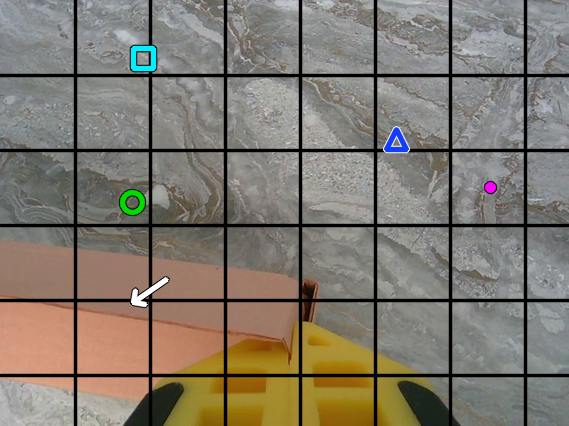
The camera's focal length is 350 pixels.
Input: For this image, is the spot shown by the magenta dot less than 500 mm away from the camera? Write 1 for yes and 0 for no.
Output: 1
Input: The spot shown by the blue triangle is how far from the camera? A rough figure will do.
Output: 251 mm
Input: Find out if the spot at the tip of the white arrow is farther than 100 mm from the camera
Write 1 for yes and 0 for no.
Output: 0
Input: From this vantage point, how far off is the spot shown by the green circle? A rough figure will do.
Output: 247 mm
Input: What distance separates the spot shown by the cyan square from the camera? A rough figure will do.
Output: 308 mm
